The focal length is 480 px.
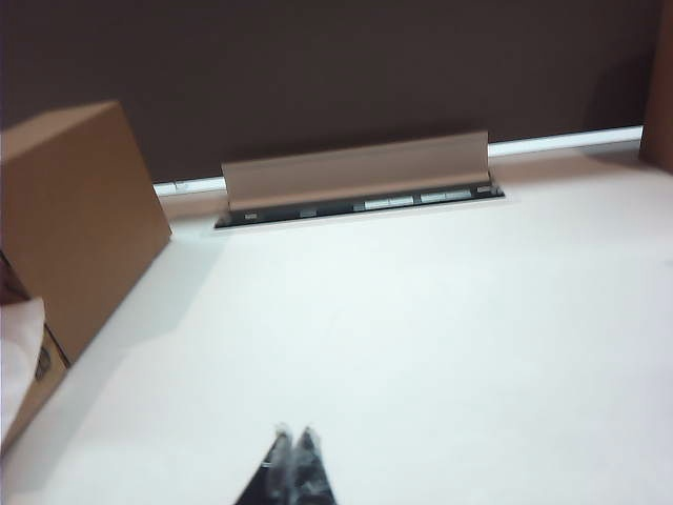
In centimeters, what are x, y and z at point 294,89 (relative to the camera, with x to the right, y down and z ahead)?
(-6.5, -21.9, 65.2)

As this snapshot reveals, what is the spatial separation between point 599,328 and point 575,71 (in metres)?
0.411

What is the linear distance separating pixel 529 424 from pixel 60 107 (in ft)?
2.309

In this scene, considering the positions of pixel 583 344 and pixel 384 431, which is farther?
pixel 583 344

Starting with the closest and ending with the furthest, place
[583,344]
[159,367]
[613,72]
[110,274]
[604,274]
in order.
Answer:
1. [583,344]
2. [159,367]
3. [604,274]
4. [110,274]
5. [613,72]

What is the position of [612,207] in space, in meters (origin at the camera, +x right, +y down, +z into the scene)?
(0.298, -0.048, 0.531)

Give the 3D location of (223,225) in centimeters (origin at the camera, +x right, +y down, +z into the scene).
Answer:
(-15.6, -3.3, 62.8)

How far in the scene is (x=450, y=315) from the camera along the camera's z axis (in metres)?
0.408

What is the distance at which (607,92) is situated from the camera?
647mm

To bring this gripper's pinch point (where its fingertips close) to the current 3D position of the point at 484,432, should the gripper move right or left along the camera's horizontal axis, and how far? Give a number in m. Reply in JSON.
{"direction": "right", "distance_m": 0.098}

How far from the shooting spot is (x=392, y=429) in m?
0.315

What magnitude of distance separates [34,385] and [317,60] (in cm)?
48.6

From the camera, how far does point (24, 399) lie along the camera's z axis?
355 mm

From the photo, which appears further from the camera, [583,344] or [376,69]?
[376,69]

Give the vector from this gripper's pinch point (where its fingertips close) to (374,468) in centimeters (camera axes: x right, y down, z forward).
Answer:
(2.9, 9.5, 19.7)

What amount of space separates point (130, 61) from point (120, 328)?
0.378 meters

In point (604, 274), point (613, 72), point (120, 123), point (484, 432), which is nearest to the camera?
point (484, 432)

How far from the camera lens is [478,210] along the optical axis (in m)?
0.567

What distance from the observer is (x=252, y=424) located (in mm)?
334

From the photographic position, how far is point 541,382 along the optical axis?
0.332 metres

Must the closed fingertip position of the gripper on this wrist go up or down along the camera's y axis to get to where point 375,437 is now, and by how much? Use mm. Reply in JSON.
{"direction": "down", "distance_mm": 84}

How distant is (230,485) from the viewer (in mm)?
295

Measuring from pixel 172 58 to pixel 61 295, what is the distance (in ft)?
1.210

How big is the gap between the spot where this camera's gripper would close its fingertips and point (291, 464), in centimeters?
22.9

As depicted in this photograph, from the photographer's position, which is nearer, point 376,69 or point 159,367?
point 159,367

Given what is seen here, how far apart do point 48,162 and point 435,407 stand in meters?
0.374

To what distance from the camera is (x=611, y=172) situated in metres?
0.611
